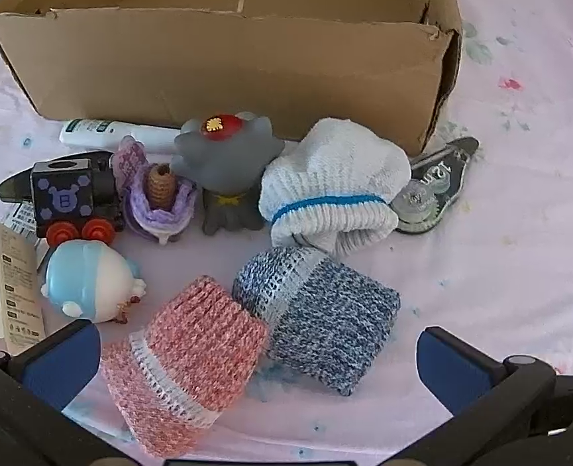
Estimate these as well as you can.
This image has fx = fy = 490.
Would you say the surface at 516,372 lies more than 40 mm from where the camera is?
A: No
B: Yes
B
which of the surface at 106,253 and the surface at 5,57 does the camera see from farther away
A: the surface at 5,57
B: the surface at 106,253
A
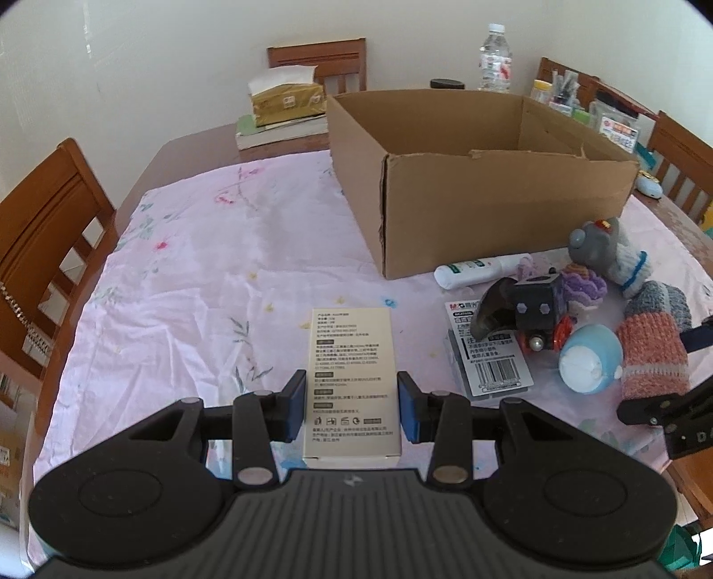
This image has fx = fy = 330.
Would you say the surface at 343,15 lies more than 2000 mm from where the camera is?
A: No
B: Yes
A
